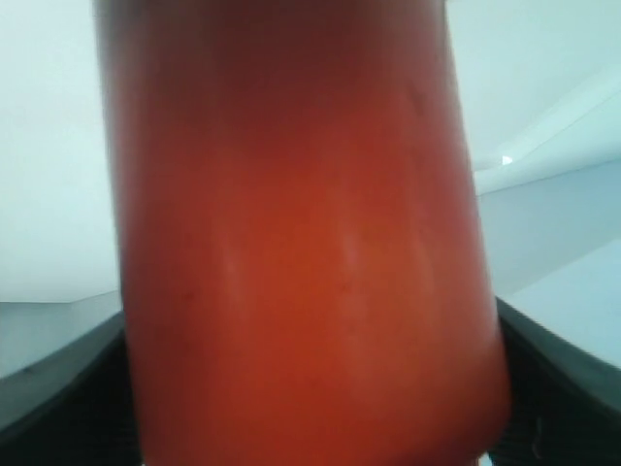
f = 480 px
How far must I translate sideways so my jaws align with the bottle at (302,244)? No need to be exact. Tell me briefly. For the bottle at (302,244): 3 mm to the left.
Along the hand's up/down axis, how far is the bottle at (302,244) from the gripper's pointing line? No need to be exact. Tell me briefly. Go 44 mm up.
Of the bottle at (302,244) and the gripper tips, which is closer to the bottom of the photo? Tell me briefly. The gripper tips are nearer the bottom of the photo than the bottle at (302,244).
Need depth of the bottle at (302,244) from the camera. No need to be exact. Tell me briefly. Looks like 71 mm.
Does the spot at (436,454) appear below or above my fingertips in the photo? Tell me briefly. In the photo, the spot at (436,454) is below the fingertips.
